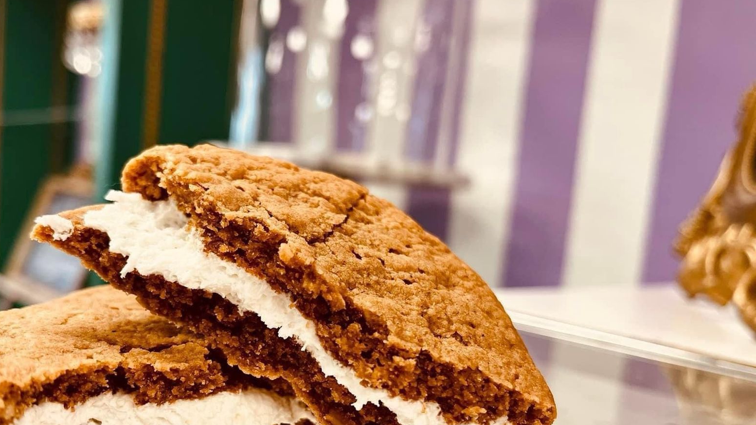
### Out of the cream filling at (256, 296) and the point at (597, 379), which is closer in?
the cream filling at (256, 296)

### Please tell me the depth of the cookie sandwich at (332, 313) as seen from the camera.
0.188 m

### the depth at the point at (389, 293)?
0.190 m

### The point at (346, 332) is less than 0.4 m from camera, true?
yes

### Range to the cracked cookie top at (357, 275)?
0.190 m

